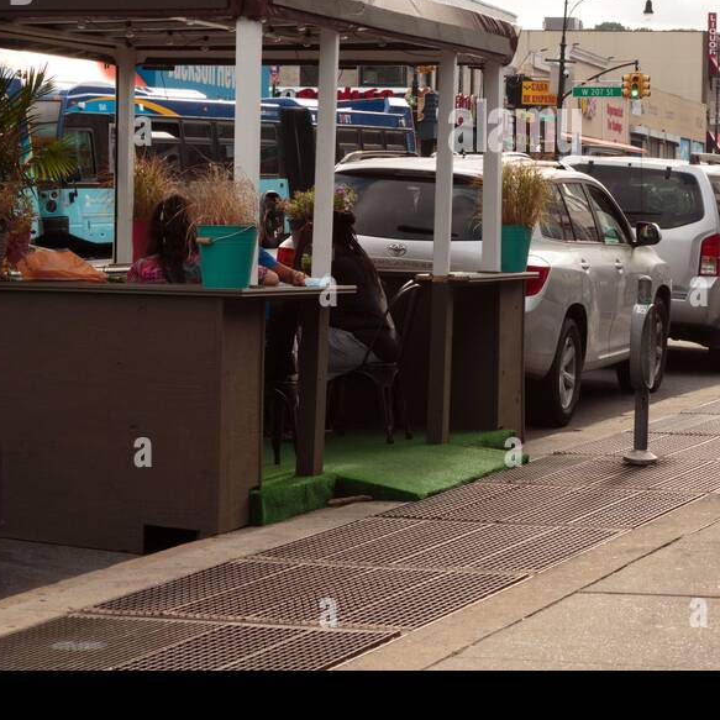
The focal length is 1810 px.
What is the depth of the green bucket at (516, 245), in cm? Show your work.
Endpoints: (517, 223), (515, 272)
Real span: about 33.2 cm
Span in pixels = sqrt((517 - 515)^2 + (272 - 223)^2) = 49 px
Distance from the camera = focal length * real span / span in pixels = 1810 * 33.2 / 49 = 1226.4 cm
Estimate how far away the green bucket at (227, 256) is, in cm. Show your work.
Endpoints: (227, 224), (227, 289)
Real span: about 31.7 cm
Span in pixels = 289 - 224 = 65 px
Distance from the camera = focal length * real span / span in pixels = 1810 * 31.7 / 65 = 882.7 cm
